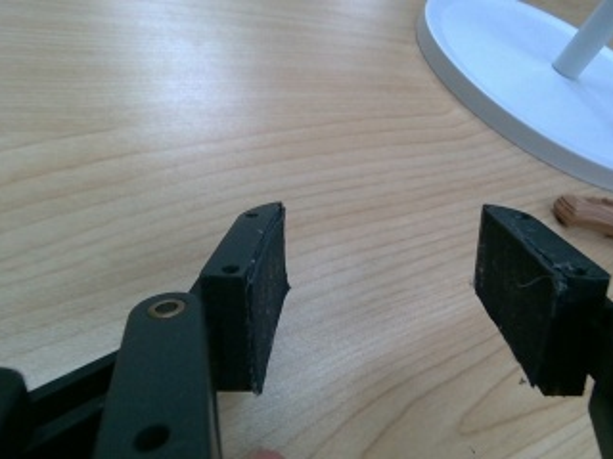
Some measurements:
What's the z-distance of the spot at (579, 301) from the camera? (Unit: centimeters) roughly 6.6 centimeters
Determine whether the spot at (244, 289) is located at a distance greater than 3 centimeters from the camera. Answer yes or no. yes
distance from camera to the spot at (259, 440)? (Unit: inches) roughly 3.9 inches
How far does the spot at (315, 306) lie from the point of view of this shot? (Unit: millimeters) roughly 125 millimeters
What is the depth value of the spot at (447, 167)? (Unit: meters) roughly 0.183 meters
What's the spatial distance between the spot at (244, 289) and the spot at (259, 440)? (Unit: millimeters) roughly 48 millimeters
